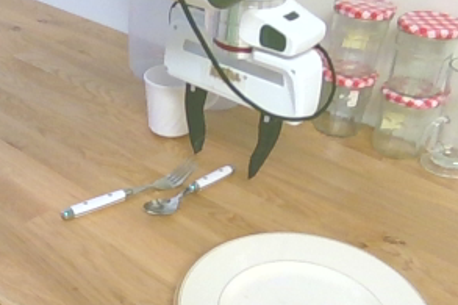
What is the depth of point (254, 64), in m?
0.673
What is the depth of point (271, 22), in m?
0.619
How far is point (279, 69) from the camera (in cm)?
65.4
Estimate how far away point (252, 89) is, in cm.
68.6
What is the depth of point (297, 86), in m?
0.640
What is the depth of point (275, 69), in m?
0.657
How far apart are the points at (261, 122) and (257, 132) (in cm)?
1.4
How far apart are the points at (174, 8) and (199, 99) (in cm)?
10.9
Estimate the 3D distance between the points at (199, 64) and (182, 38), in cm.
3.7
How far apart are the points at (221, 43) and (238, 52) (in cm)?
2.3
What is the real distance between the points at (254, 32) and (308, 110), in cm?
10.4
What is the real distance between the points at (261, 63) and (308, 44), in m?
0.058
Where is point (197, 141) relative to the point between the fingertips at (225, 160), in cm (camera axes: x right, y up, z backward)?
-3.6, 2.5, -0.6
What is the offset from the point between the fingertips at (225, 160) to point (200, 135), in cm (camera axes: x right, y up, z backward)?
-3.2, 3.3, -0.5
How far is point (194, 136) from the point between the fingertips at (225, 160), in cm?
5.0
